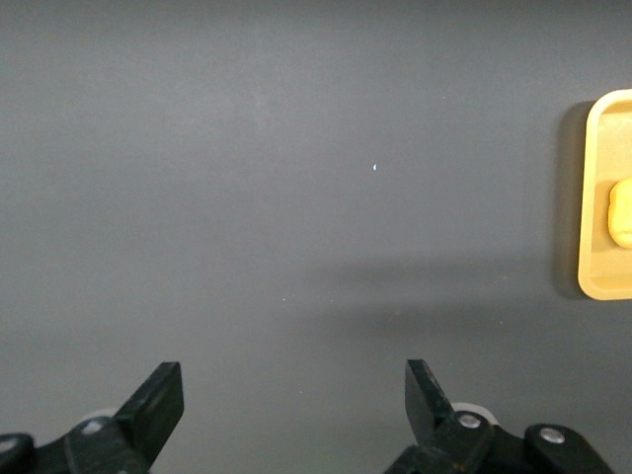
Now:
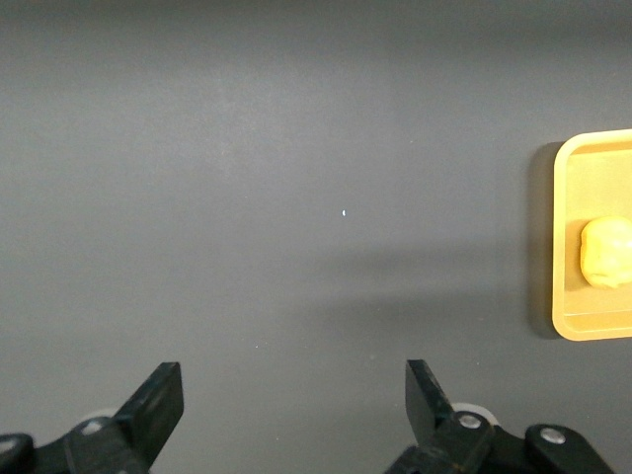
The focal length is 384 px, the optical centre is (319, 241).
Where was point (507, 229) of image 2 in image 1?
[535, 188]
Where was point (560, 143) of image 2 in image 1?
[592, 102]
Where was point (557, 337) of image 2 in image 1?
[583, 297]
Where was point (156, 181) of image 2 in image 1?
[191, 131]
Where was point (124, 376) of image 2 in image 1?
[152, 326]
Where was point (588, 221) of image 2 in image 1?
[617, 181]
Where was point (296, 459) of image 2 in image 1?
[318, 415]
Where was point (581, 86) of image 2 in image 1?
[617, 44]
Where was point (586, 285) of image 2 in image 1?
[613, 246]
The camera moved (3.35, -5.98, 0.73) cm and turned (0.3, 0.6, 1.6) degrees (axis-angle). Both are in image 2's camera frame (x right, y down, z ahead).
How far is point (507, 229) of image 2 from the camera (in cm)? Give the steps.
Match in image 1: (535, 188)
Lens distortion: small
Without the rotation = (535, 188) rotated by (-0.3, -0.6, -1.6) degrees = (528, 184)
Parallax in y = 184 - 229 = -45 px
Pixels from centre = 184 - 241 = -57 px
Depth = (focal length * move down - pixels from centre * move ahead) / parallax = (384 * (-5.98) - (-57) * 0.73) / (-45) = (-2296.32 - (-41.61)) / (-45) = -2254.71 / (-45) = 50.1 cm
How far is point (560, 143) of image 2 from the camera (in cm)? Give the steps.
Match in image 1: (592, 102)
Lens distortion: small
Without the rotation = (592, 102) rotated by (-0.3, -0.6, -1.6) degrees = (582, 98)
Parallax in y = 98 - 143 = -45 px
Pixels from centre = 98 - 241 = -143 px
Depth = (focal length * move down - pixels from centre * move ahead) / parallax = (384 * (-5.98) - (-143) * 0.73) / (-45) = (-2296.32 - (-104.39)) / (-45) = -2191.93 / (-45) = 48.7 cm
